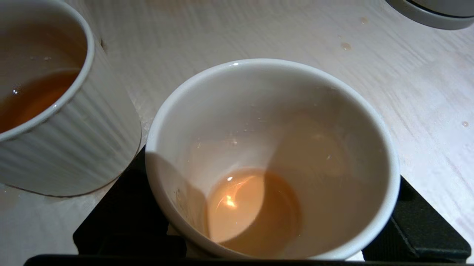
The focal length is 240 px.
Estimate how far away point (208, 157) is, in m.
0.144
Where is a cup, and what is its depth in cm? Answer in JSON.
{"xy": [262, 113], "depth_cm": 13.4}
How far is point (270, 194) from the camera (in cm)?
16.7
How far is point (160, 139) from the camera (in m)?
0.091
